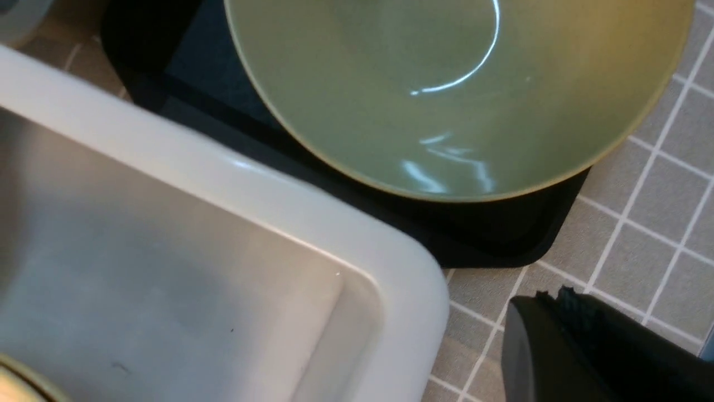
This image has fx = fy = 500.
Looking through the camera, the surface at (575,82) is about 273 millimetres away.
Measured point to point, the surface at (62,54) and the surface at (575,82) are 308 millimetres apart.
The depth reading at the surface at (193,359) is 313 millimetres.
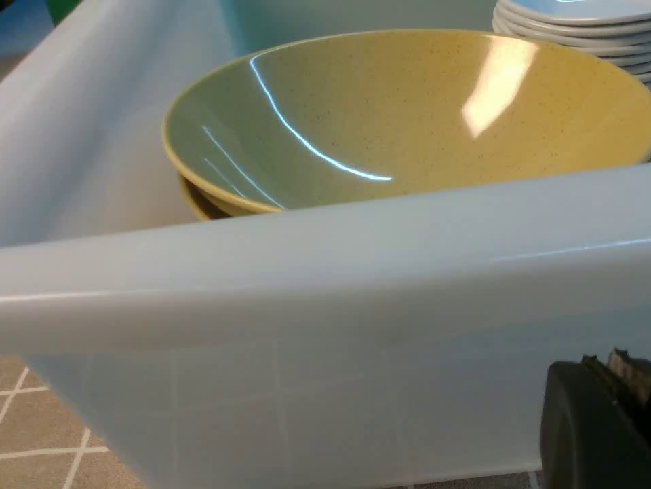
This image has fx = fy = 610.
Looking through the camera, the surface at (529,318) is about 135 millimetres away.
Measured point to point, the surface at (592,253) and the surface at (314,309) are 61 millimetres apart.
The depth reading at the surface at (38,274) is 141 millimetres.
